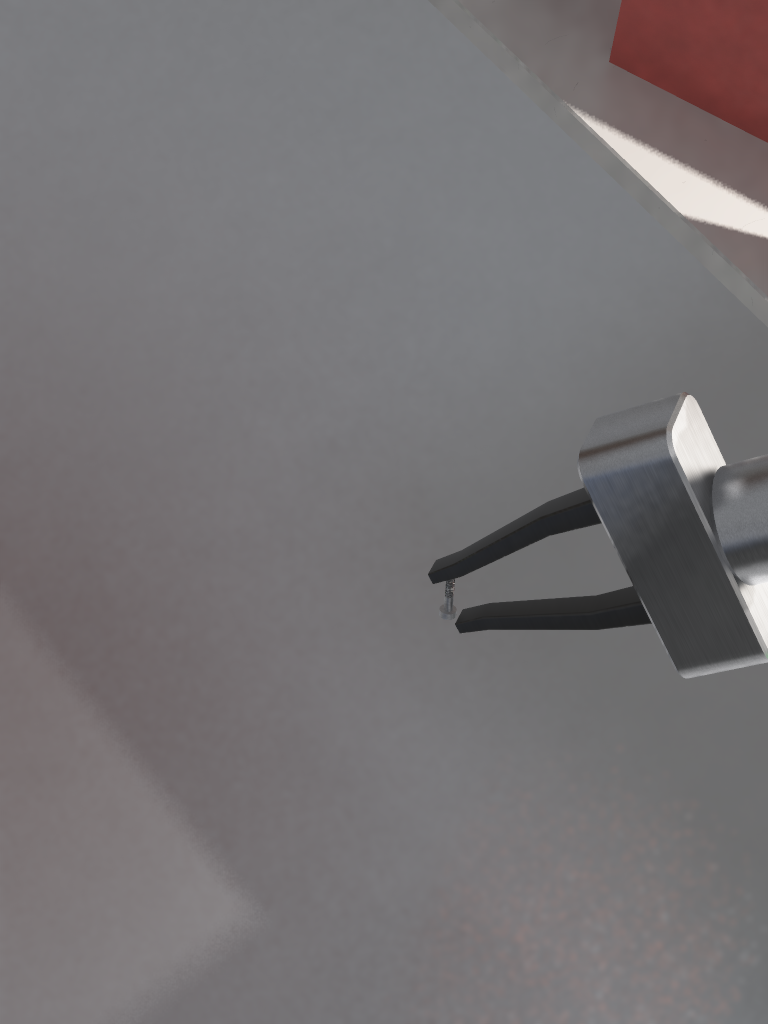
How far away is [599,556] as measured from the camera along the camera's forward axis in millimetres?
1926

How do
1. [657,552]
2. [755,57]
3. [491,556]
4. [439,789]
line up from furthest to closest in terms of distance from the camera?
[439,789], [755,57], [491,556], [657,552]

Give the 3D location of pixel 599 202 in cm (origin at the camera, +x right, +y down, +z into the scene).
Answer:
(25.3, -36.3, 211.3)

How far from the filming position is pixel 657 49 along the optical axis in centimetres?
133.6

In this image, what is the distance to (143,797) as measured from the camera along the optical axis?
5.928 ft

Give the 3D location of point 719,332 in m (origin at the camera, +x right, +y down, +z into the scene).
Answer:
(0.381, -0.204, 2.043)

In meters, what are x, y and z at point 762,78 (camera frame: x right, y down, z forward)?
(0.273, -0.312, 1.297)

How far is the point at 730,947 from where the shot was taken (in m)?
1.756

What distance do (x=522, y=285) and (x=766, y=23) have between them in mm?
824

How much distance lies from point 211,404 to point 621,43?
774 mm

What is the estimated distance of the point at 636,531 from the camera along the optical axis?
2.906ft

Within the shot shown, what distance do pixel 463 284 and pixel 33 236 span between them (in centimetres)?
49.9

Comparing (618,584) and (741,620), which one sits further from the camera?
(618,584)

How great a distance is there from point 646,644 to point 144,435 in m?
0.589

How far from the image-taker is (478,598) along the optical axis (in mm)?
1903

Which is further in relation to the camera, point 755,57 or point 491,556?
point 755,57

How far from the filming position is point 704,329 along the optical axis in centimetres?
204.4

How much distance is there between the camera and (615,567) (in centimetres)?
192.1

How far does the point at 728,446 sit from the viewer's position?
1.983m

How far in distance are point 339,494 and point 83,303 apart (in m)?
0.376

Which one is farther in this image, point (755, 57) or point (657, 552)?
point (755, 57)

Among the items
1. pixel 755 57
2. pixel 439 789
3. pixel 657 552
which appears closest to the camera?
pixel 657 552

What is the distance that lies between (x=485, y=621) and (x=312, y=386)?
1057 mm
